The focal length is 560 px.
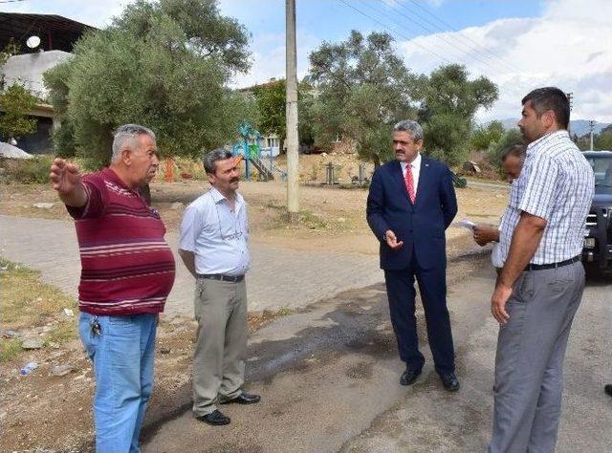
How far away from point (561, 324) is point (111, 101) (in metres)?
15.2

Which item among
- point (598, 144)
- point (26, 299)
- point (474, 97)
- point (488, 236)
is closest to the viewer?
point (488, 236)

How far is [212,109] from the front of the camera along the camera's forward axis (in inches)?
675

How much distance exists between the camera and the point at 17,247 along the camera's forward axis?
37.7 ft

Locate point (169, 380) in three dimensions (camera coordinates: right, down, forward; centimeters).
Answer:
(-116, 131, 472)

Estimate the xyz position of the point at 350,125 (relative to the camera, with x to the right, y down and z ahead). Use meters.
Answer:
(2.27, -5.16, 28.44)

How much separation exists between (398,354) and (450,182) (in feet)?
5.88

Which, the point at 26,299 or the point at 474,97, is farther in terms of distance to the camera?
the point at 474,97

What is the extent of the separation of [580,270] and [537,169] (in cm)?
62

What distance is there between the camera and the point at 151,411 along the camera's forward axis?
413cm

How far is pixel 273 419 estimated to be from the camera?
398 centimetres

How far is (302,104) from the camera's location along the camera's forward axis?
32.3m

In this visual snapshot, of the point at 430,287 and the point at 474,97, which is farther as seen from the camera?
the point at 474,97

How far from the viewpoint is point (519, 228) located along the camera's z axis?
2.77 m

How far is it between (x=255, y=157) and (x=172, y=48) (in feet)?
63.1

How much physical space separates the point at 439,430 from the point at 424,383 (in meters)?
0.83

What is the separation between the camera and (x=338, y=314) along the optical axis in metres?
6.87

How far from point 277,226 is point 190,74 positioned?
18.1 ft

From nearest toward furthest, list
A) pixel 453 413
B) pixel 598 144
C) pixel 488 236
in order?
pixel 488 236 → pixel 453 413 → pixel 598 144

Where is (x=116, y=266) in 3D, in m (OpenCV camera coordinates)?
(-0.93, 0.19, 2.71)

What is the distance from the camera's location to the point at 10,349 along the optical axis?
542 cm

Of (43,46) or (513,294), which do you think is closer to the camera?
(513,294)

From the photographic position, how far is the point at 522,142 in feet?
12.8
